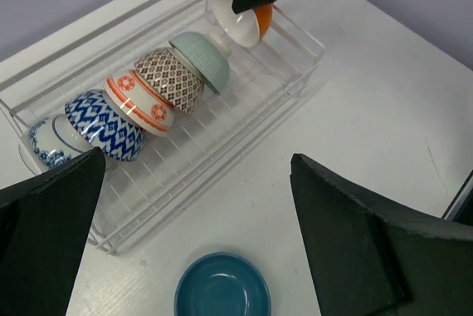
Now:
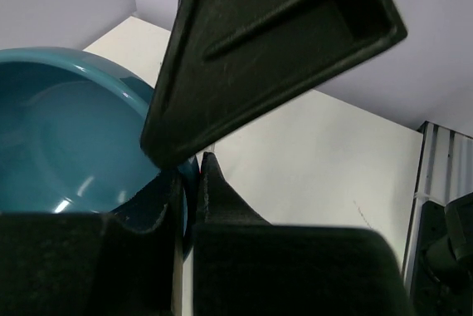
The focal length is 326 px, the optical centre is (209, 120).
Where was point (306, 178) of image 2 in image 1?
[386, 109]
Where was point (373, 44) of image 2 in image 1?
moved
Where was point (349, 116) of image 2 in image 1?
[445, 66]
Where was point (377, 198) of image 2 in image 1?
[449, 142]
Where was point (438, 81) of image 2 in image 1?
out of view
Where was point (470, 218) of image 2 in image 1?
out of view
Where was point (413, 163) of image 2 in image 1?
out of view
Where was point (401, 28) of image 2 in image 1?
moved
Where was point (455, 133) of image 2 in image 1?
out of view
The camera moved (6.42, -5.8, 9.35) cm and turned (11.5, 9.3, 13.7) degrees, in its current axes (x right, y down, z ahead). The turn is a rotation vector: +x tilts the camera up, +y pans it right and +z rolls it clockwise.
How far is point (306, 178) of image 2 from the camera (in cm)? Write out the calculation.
Match in image 1: (386, 109)
Lens distortion: small
With the camera's turn undone = (386, 109) rotated by (-11.5, -9.3, -13.7) degrees = (324, 140)
Shift in y = 140 - 178 = -38 px
Pixels from centre = 140 - 120 = 20 px
Depth = (focal length × move down - pixels from centre × move ahead) / shift = (326 × (-5.8) - 20 × 9.35) / (-38) = (-1890.8 - 187) / (-38) = -2077.8 / (-38) = 54.7 cm
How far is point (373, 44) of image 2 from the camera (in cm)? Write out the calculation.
Match in image 1: it moved, so can't triangulate
Depth ≈ 8.4 cm
